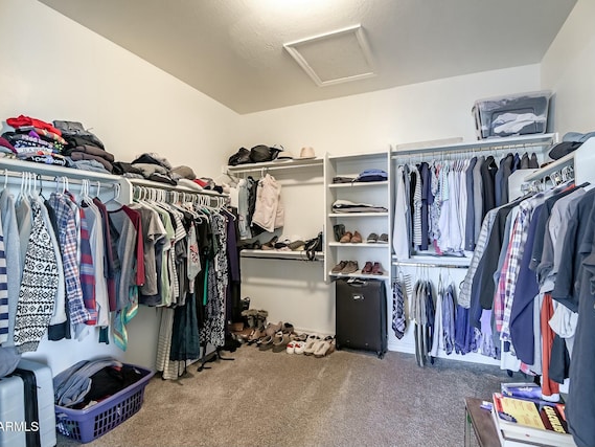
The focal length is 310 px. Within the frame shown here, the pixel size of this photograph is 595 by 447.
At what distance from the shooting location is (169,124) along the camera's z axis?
9.42 ft

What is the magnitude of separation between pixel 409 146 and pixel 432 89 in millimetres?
673

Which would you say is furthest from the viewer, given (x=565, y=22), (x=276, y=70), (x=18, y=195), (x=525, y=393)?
(x=276, y=70)

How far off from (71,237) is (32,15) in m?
1.42

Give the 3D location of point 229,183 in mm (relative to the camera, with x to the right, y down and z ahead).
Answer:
(-813, -477, 3657)

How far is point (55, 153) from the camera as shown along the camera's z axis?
5.75ft

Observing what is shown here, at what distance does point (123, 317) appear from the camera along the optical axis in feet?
6.58

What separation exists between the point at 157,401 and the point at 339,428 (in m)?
1.28

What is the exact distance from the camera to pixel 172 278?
2.20 m

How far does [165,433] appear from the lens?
1841mm

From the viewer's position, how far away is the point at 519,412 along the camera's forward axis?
44.8 inches

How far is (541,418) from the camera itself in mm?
1103

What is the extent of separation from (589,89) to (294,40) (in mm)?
1902

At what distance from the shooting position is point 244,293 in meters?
3.86

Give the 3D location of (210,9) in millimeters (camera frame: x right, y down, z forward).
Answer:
(-558, -1371, 1965)

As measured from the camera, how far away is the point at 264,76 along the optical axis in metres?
2.88

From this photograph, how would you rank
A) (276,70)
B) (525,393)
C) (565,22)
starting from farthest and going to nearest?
1. (276,70)
2. (565,22)
3. (525,393)

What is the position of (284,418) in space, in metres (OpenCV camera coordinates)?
(-0.08, 1.27, 2.00)

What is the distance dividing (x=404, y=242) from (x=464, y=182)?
0.72m

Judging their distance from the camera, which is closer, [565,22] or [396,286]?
[565,22]

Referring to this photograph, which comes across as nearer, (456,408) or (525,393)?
(525,393)

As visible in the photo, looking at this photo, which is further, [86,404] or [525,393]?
[86,404]

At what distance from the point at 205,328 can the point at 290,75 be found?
2.39 m
